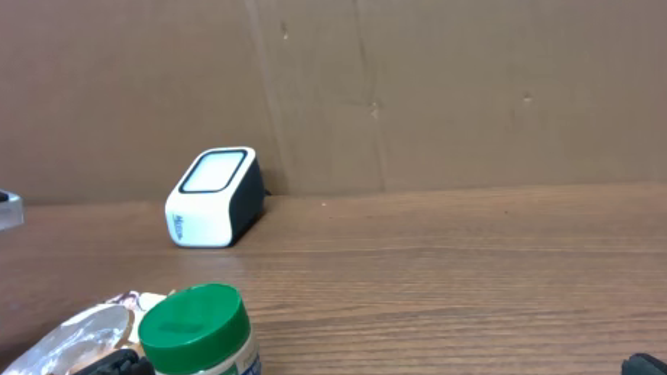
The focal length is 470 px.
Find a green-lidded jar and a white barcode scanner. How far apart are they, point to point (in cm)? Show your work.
Green-lidded jar: pixel (193, 330), depth: about 28.9 cm
White barcode scanner: pixel (213, 207), depth: about 55.5 cm
Difference across the image: about 11.6 cm
Depth difference = 55.5 - 28.9 = 26.6 cm
Distance = sqrt(difference across the image^2 + depth difference^2) = sqrt(11.6^2 + 26.6^2) = 29.0 cm
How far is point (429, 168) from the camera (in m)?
0.643
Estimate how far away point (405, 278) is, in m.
0.461
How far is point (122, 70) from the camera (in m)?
0.681
